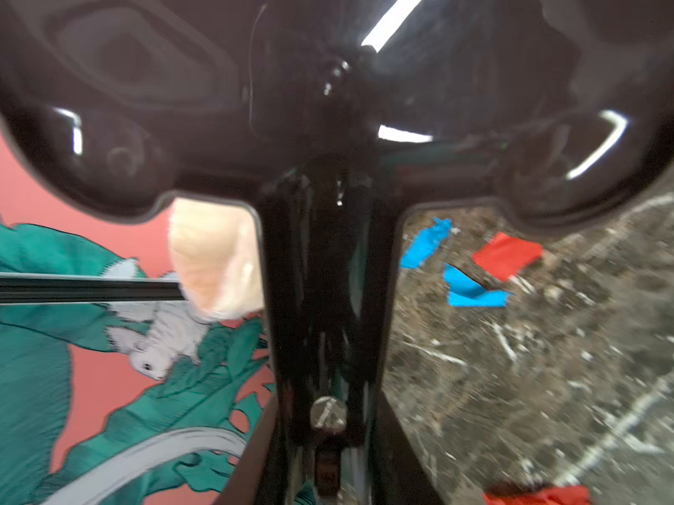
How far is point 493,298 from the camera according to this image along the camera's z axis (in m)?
0.34

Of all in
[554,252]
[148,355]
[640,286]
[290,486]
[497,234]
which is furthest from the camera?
[148,355]

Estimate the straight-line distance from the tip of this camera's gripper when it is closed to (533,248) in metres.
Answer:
0.32

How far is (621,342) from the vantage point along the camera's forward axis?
0.27m

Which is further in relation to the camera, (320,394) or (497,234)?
(497,234)

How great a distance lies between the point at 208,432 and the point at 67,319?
320 millimetres

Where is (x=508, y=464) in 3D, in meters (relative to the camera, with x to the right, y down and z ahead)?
(0.187, 0.216, 0.322)

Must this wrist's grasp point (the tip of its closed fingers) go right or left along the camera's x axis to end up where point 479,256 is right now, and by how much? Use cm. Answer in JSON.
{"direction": "right", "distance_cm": 18.0}

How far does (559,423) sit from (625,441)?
4.5cm

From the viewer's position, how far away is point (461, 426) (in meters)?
0.36

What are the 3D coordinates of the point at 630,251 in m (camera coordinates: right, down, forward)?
(0.270, -0.001, 0.270)

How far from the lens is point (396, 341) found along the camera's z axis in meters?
0.43

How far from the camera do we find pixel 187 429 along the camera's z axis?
0.51 metres

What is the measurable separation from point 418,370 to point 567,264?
215mm

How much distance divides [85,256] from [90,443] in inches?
11.49

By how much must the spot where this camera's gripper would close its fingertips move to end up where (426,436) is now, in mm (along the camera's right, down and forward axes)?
(122, 179, 291)

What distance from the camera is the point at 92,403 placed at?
45.0 cm

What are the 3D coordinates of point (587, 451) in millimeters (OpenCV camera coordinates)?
(236, 175, 280)

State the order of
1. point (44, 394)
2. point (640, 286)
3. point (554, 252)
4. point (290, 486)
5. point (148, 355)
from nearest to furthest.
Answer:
1. point (290, 486)
2. point (640, 286)
3. point (554, 252)
4. point (44, 394)
5. point (148, 355)

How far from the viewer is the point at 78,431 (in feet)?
1.38

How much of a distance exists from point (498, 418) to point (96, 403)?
1.928ft

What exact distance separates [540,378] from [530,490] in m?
0.11

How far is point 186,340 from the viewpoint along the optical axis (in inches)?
23.97

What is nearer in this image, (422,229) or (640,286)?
(640,286)

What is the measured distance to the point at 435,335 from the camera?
389 mm

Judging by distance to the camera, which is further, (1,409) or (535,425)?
(1,409)

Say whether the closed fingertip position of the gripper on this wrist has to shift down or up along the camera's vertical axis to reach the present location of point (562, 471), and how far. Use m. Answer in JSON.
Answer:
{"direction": "down", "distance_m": 0.153}
